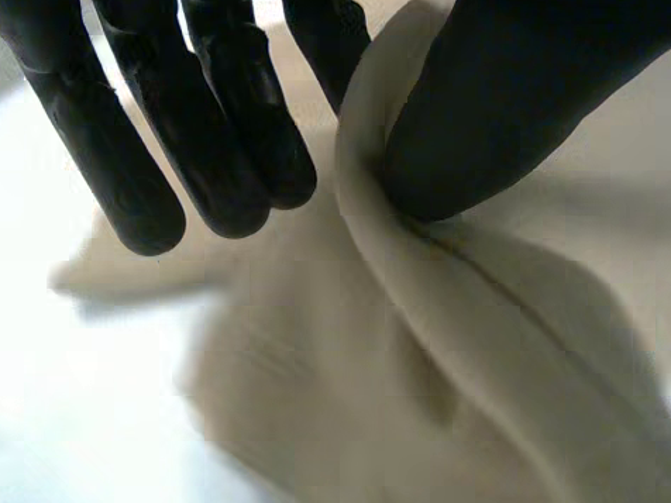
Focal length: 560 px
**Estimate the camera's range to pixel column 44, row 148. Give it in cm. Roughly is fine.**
49

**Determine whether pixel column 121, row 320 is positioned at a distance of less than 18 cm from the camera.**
No.

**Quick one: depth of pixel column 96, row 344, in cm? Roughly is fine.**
27

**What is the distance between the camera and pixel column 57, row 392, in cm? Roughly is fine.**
25

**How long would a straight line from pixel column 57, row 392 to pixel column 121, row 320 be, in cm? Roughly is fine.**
4

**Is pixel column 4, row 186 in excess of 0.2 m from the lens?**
Yes.

